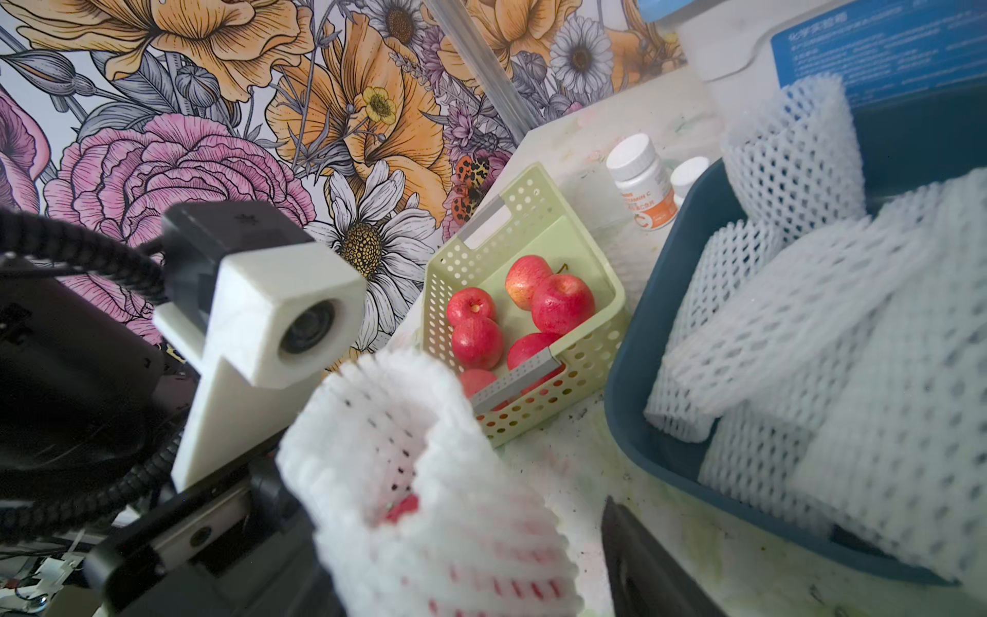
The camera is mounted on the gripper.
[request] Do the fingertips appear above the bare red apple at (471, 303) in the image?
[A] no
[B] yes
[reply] [A] no
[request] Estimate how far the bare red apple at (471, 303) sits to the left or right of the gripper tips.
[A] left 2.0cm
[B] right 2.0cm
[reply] [A] left 2.0cm
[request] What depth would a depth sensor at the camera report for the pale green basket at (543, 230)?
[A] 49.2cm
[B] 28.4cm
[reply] [A] 49.2cm
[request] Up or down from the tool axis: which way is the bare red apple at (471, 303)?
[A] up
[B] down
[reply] [B] down
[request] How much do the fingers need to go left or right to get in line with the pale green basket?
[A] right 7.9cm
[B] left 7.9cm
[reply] [A] right 7.9cm
